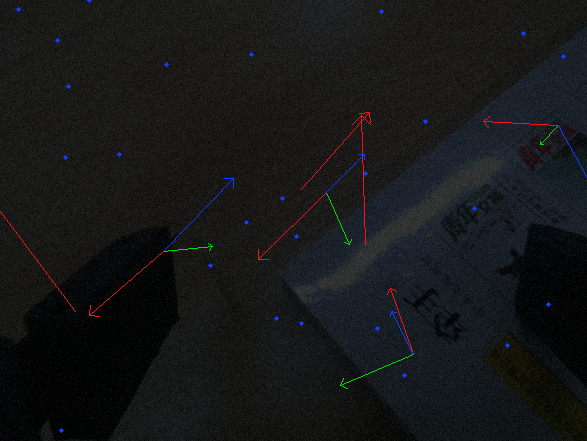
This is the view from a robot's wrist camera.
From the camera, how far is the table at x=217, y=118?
6.0 inches
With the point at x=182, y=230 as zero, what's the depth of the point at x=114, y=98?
1.1 inches
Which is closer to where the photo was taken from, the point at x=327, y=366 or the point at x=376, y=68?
the point at x=327, y=366
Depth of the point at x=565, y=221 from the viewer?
4.2 inches
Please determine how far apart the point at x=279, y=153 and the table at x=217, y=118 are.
1.2 inches
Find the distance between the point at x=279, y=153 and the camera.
5.7 inches
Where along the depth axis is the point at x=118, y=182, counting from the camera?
5.8 inches
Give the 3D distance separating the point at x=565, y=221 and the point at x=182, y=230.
4.5 inches
